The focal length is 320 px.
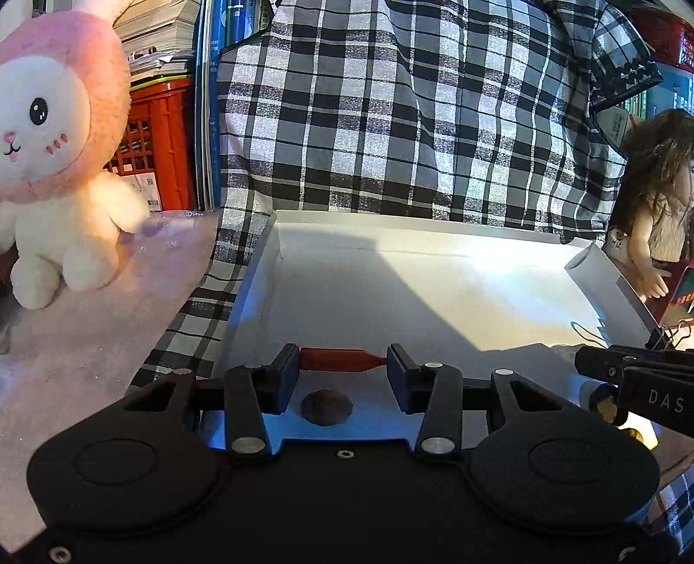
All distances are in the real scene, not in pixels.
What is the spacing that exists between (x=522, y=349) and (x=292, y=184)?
0.667 ft

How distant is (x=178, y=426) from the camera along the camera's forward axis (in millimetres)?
60

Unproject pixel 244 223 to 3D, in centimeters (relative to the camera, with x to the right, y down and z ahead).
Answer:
(-7.9, -3.8, 24.7)

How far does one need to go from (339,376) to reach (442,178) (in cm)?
17.5

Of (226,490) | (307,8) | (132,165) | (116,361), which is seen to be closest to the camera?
(226,490)

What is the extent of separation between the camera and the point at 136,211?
233mm

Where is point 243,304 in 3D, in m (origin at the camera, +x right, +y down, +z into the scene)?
(-0.053, 0.017, 0.163)

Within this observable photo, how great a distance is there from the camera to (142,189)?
0.28 m

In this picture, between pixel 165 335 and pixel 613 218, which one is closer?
pixel 165 335

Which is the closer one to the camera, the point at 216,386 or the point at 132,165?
the point at 216,386

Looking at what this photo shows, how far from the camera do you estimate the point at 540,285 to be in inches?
9.38

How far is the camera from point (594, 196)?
0.26m

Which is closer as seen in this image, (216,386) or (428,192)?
(216,386)

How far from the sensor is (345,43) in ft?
0.68

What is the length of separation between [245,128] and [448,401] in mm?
226

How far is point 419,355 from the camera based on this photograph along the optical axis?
0.18 metres

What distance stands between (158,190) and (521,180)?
13.80 inches

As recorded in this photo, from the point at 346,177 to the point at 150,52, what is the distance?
8.07 inches

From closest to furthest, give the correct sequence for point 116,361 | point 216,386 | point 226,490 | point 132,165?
point 226,490 < point 216,386 < point 116,361 < point 132,165

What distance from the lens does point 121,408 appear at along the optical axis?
62 millimetres

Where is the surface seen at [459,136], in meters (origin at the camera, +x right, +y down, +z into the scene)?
(0.095, -0.112, 0.240)

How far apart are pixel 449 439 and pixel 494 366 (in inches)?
5.41

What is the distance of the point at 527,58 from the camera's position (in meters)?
0.21
